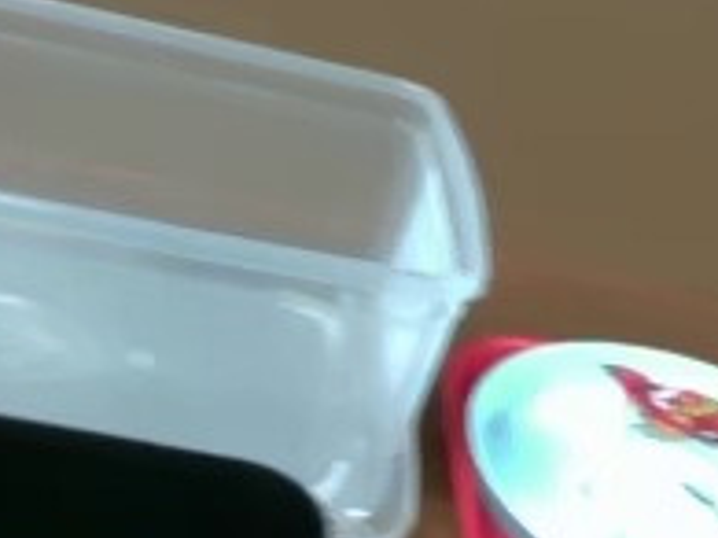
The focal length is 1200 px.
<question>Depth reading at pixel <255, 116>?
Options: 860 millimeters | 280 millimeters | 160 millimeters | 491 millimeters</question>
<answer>491 millimeters</answer>
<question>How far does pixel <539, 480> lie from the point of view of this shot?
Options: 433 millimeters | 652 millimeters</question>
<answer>433 millimeters</answer>
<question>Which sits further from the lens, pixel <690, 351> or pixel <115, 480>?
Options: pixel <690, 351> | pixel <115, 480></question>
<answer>pixel <690, 351></answer>
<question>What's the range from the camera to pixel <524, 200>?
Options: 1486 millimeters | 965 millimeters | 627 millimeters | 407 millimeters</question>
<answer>627 millimeters</answer>
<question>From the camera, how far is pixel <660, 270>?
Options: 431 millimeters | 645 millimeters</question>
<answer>645 millimeters</answer>
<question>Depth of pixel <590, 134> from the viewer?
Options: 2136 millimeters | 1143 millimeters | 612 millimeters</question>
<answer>612 millimeters</answer>
